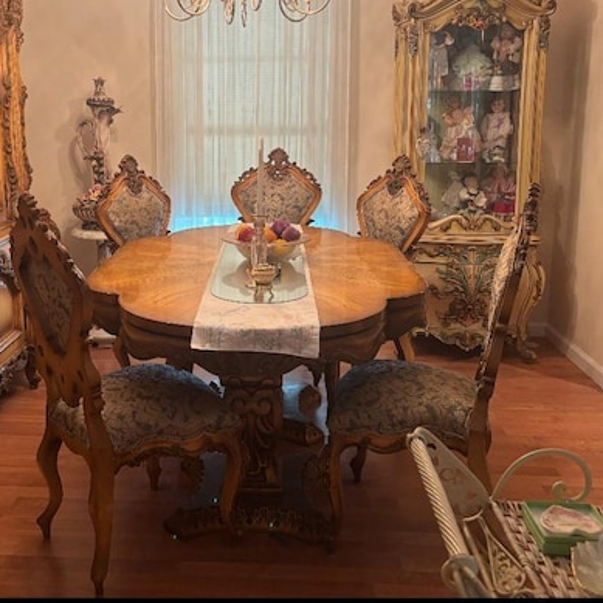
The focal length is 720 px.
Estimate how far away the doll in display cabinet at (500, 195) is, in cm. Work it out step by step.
Edge pixels: (499, 163), (499, 217)
True size ≈ 30.1 cm
Apparent size = 217 − 163 = 54 px
Depth = focal length × true size / apparent size = 720 × 30.1 / 54 = 401.3 cm
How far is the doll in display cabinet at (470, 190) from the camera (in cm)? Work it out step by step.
Edge pixels: (472, 172), (472, 213)
True size ≈ 22.9 cm
Apparent size = 213 − 172 = 41 px
Depth = focal length × true size / apparent size = 720 × 22.9 / 41 = 402.1 cm
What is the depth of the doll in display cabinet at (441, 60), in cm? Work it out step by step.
Edge pixels: (445, 31), (435, 89)
True size ≈ 32.6 cm
Apparent size = √((445 − 435)² + (89 − 31)²) = 59 px
Depth = focal length × true size / apparent size = 720 × 32.6 / 59 = 397.8 cm
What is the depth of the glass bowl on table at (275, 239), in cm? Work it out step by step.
Edge pixels: (223, 239), (304, 239)
True size ≈ 30.3 cm
Apparent size = 304 − 223 = 81 px
Depth = focal length × true size / apparent size = 720 × 30.3 / 81 = 269.3 cm
